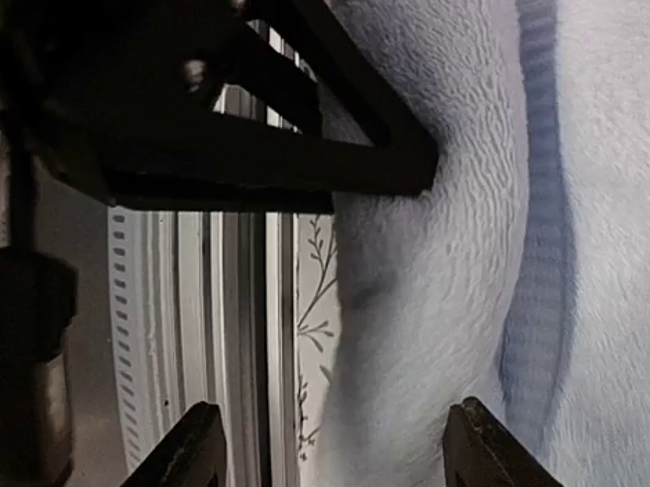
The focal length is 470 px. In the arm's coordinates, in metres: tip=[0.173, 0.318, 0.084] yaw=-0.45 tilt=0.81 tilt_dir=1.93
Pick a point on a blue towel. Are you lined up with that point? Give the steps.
Blue towel: at (628, 354)
Where the gripper would land if lowered vertically: (398, 387)
Error right in the image ≈ 0.057 m
Error up in the image ≈ 0.000 m
Image right, in the arm's axes = (cos(yaw), sin(yaw)) = (cos(-0.45), sin(-0.45)) = (0.900, -0.435)
Image up, in the arm's axes = (-sin(yaw), cos(yaw)) = (0.435, 0.900)
Move = error right × image right + error up × image up = 0.057 × (0.900, -0.435) + 0.000 × (0.435, 0.900) = (0.051, -0.025) m
New position = tip + move = (0.173, 0.318) + (0.051, -0.025) = (0.224, 0.293) m
Length of the move = √(0.051² + (-0.025)²) = 0.057 m
Lined up (within 0.02 m)? 0.057 ≥ 0.02, so no
